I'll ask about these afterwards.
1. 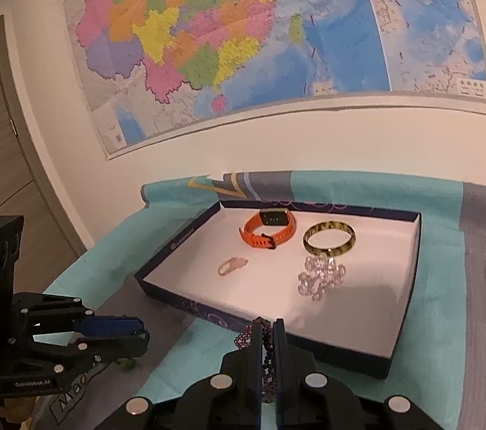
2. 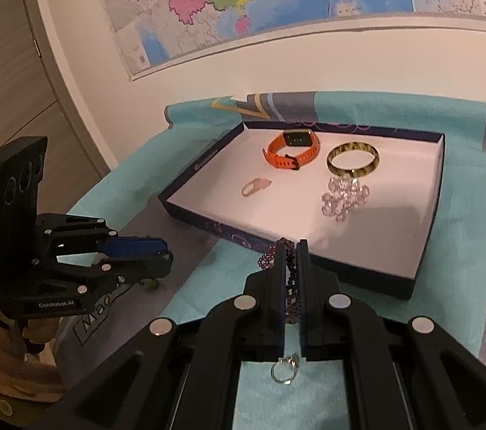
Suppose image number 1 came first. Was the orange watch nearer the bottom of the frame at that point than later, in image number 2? yes
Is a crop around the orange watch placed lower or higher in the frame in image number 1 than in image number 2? lower
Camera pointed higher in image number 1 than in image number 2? yes
